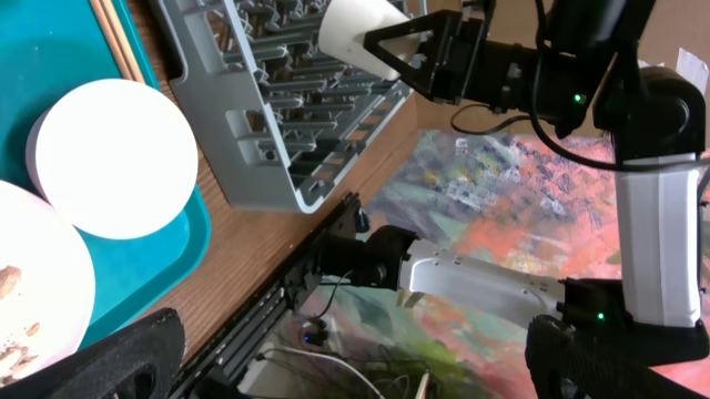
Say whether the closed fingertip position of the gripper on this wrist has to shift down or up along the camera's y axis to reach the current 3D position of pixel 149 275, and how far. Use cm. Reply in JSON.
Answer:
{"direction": "down", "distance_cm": 3.9}

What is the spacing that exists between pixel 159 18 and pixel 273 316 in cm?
37.0

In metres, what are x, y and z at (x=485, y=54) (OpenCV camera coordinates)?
(0.113, -0.127, 0.313)

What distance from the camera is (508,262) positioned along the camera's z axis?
1.054 metres

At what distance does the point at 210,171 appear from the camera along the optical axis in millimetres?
400

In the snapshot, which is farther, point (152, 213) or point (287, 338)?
point (287, 338)

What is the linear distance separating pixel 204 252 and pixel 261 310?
13.0 centimetres

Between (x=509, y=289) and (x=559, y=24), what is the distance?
0.287 meters

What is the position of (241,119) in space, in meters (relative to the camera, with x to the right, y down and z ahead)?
(-0.109, -0.078, 0.343)

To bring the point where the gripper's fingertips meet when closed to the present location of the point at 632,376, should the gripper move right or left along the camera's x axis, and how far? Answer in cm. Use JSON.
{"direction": "right", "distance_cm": 4.9}

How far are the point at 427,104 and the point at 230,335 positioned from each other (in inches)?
29.11

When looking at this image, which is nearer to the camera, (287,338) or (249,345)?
(249,345)

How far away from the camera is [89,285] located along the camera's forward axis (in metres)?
0.282

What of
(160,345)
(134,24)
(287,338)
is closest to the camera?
(160,345)

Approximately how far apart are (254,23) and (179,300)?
1.065ft

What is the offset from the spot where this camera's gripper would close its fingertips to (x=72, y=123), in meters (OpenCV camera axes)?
(-0.206, -0.090, 0.165)

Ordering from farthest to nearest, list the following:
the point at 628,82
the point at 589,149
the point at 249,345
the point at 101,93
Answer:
the point at 589,149 > the point at 249,345 > the point at 628,82 > the point at 101,93

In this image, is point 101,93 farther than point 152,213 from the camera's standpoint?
No

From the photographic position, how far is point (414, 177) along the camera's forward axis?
3.509 feet

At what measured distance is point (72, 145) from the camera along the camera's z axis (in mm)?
270

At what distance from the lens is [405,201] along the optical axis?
3.687ft

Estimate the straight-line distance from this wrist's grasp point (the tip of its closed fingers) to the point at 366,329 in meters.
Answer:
1.540

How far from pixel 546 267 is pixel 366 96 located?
29.32 inches

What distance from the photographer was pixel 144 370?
80mm

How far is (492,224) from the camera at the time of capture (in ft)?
3.360

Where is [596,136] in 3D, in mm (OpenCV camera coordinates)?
(531, -141, 790)

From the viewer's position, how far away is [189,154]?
12.63 inches
